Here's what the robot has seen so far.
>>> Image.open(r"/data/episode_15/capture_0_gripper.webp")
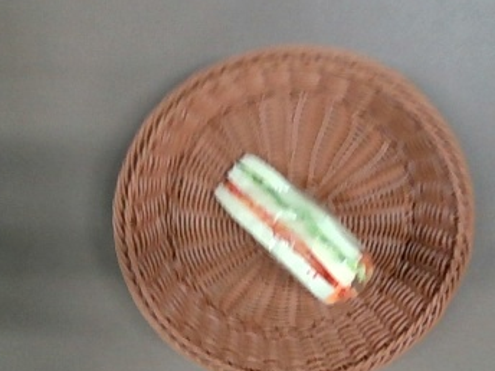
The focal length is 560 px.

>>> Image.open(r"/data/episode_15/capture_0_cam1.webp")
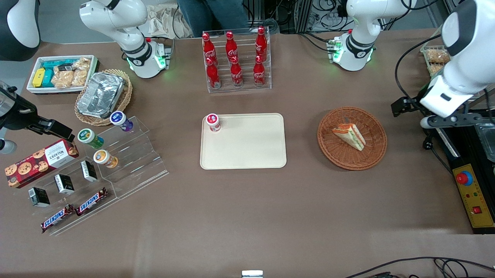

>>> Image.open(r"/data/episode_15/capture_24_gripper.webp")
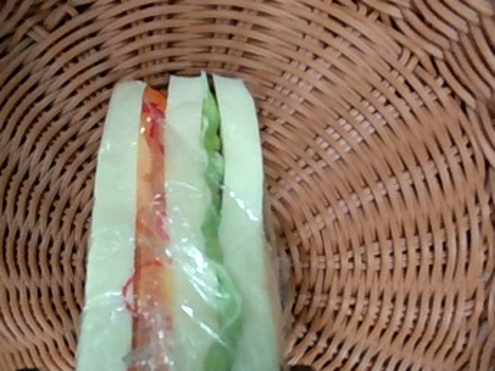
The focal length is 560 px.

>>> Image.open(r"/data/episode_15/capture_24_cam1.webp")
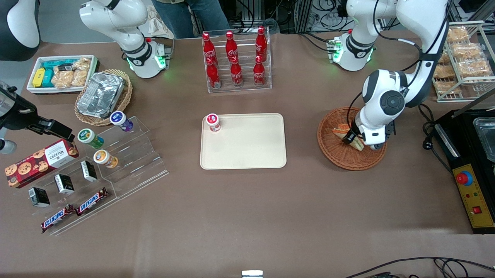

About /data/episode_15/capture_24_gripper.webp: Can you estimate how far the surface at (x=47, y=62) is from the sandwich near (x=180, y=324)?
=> In the real scene, the sandwich near (x=180, y=324) and the surface at (x=47, y=62) are separated by 12 cm, point to point.
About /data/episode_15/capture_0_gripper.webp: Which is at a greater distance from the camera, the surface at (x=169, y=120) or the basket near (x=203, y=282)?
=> Between the surface at (x=169, y=120) and the basket near (x=203, y=282), the one lying at greater depth is the basket near (x=203, y=282).
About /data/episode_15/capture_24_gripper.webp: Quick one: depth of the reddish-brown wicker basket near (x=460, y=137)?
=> In camera coordinates, the reddish-brown wicker basket near (x=460, y=137) has a depth of 20 cm.
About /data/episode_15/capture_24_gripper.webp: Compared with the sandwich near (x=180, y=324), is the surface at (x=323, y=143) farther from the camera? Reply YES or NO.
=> YES
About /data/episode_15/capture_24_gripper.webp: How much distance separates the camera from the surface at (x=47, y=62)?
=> The camera sees the surface at (x=47, y=62) at a depth of 21 cm.
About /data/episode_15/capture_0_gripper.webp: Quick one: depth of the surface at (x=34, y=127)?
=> The estimated depth of the surface at (x=34, y=127) from the camera is 49 cm.
